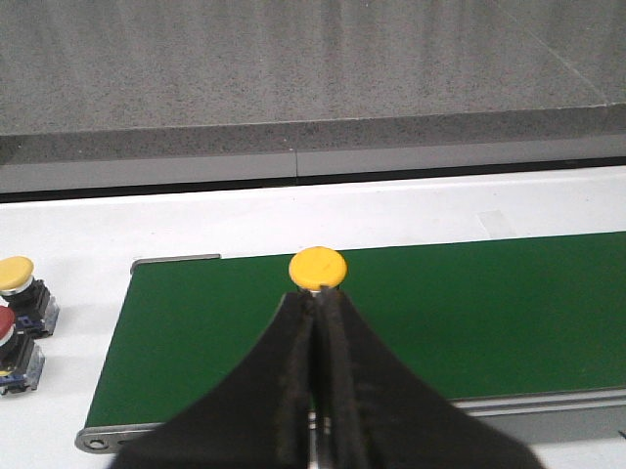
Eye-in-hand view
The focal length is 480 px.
Suppose the gripper extends 100mm forward. Do the fingertips end up beyond the point level with the yellow button seen at x=16, y=269?
a. No b. Yes
a
As seen in the picture, which way should the gripper move horizontally to make room between itself and the red button seen at x=7, y=317?
a. left b. right
b
Which direction, right or left, takes the gripper farther from the yellow button seen at x=16, y=269?
a. left b. right
b
